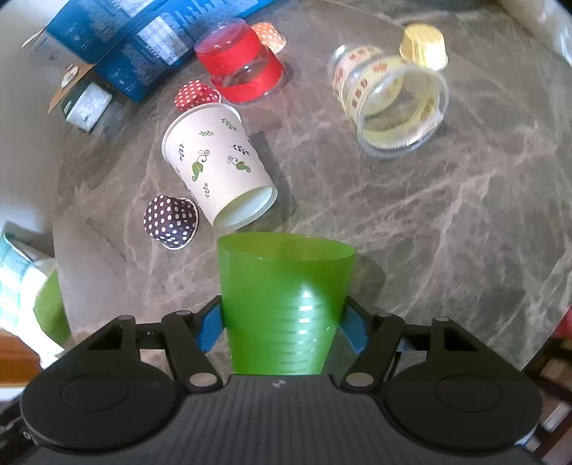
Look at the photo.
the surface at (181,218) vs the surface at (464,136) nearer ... The surface at (464,136)
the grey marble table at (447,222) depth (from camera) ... 16.0 cm
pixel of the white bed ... No white bed in view
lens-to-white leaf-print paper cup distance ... 16.4 cm
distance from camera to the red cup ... 19.7 cm
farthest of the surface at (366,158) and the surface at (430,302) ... The surface at (366,158)
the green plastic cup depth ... 9.7 cm
